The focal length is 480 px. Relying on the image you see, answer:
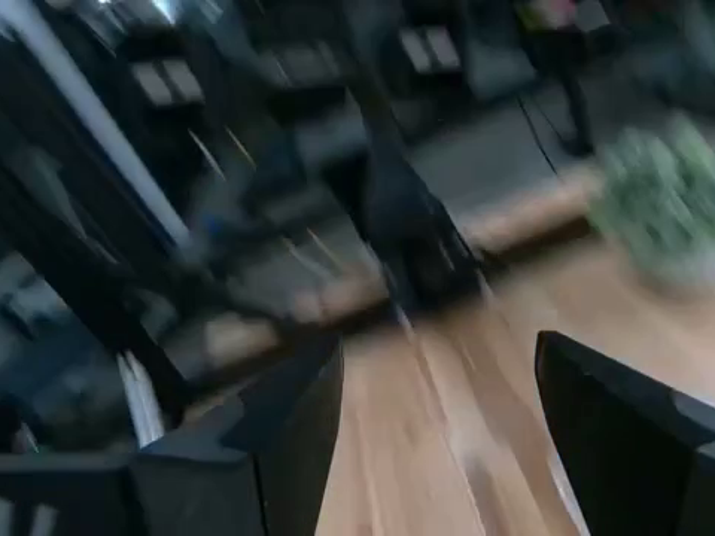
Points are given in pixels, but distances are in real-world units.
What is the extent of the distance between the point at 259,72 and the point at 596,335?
38.9 cm

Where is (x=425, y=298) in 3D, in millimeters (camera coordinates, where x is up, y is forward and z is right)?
(-38, 596, 86)

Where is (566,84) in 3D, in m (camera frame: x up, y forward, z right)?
(0.947, 2.380, 1.077)

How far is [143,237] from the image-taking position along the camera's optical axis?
10.088 ft

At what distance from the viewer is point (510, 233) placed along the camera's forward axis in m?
0.66

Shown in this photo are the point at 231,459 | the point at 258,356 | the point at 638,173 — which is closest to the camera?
the point at 231,459

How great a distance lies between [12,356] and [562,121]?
3.06 m

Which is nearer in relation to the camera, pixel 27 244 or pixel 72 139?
pixel 27 244

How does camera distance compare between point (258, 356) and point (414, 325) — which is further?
point (258, 356)

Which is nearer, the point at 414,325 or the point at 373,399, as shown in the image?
the point at 373,399

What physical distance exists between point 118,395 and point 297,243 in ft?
1.30

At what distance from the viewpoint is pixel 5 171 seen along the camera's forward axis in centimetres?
48.3

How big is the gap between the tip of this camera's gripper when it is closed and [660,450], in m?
0.05

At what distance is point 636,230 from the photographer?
418mm

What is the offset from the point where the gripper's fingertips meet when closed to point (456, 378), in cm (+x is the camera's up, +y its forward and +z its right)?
(-9.6, 38.1, 8.2)

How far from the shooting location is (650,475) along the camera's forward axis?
0.06m

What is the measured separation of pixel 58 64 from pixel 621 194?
3.15 m

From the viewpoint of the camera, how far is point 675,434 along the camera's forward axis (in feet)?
0.19

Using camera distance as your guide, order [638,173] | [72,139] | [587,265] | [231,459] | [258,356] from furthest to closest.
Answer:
[72,139]
[258,356]
[587,265]
[638,173]
[231,459]

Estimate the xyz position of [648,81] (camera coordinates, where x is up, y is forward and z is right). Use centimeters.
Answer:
(124.0, 300.8, 192.8)

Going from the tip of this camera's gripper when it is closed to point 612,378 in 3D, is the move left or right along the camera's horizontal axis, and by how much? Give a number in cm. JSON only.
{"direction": "right", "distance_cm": 2.1}

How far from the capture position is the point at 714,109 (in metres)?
2.39

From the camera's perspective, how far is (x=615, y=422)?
6.9 centimetres

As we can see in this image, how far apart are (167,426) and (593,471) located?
0.64 m

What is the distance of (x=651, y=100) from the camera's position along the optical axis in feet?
9.08

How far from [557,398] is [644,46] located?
405.3 cm

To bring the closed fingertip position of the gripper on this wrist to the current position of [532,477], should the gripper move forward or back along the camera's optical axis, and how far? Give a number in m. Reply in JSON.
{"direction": "forward", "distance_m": 0.261}
